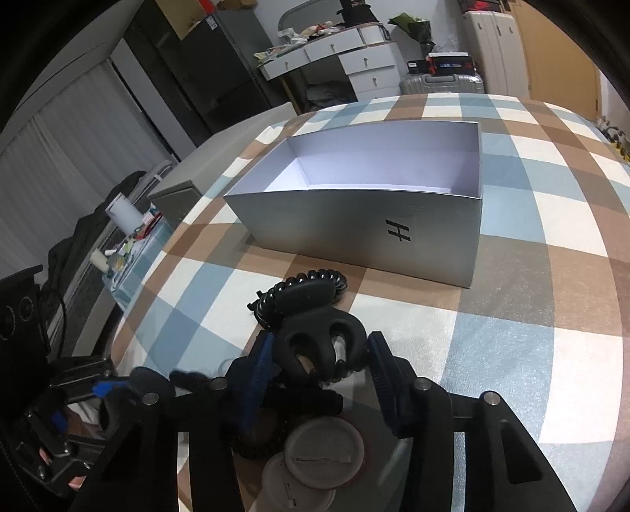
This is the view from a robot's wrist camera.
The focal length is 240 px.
measured distance the checked tablecloth at (x=512, y=315) to the silver box at (x=354, y=232): 10.3 cm
deeper object, the spot at pixel (x=451, y=367) vs the silver box at (x=354, y=232): the silver box at (x=354, y=232)
the checked tablecloth at (x=512, y=315) depth (from camera): 10.2 cm
distance from camera to the spot at pixel (x=150, y=386): 10.2 cm
farther object (the spot at pixel (x=236, y=176) | the spot at pixel (x=262, y=78)): the spot at pixel (x=262, y=78)
range the spot at pixel (x=510, y=396) to the spot at pixel (x=451, y=367): 3.7 cm
